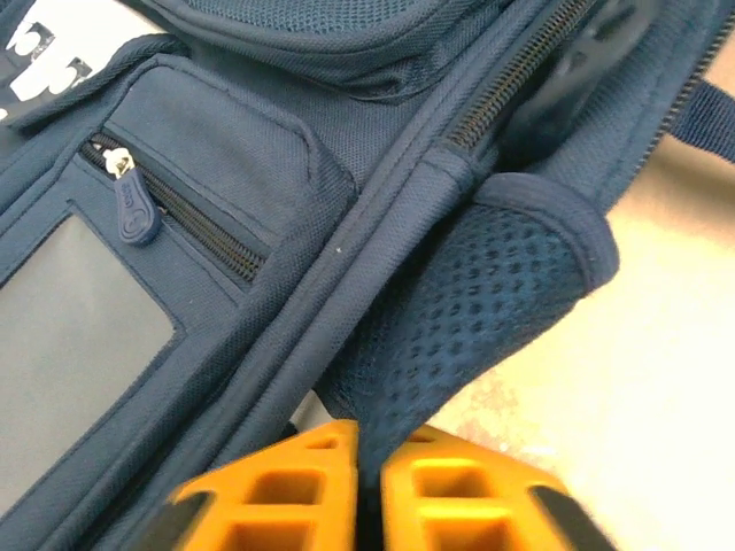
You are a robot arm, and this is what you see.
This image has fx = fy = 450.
How far forward is the strap @ (705, 123), measured from the fingertips along where the gripper points in millimetres? In the pointing direction, the distance still to close between the jaws and the strap @ (705, 123) is 61 millimetres.
In which direction and by how much should the end effector translate sideways to align with the strap @ (705, 123) in millimetres? Seen from the wrist camera, the strap @ (705, 123) is offset from the fingertips by 91 millimetres right.
Gripper vs the strap @ (705, 123) in the camera picture: move up or move down to point straight at it? From the wrist cam's viewpoint, getting the tool on the strap @ (705, 123) means going up.
